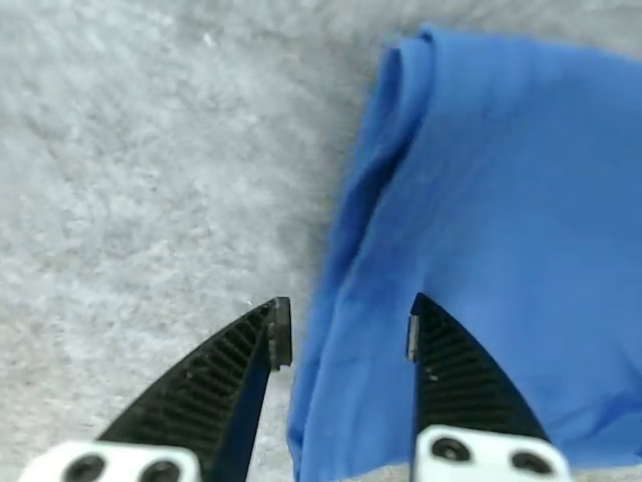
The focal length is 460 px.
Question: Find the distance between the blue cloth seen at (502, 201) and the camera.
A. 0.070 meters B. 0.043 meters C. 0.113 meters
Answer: C

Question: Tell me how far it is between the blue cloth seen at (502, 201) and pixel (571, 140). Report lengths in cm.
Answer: 2.0 centimeters

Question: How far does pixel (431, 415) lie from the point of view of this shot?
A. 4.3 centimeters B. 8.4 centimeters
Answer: B

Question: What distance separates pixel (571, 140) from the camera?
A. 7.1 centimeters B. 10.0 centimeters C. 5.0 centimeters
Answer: B

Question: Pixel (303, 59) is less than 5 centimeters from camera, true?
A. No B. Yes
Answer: A

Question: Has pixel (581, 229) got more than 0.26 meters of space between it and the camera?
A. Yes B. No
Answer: B

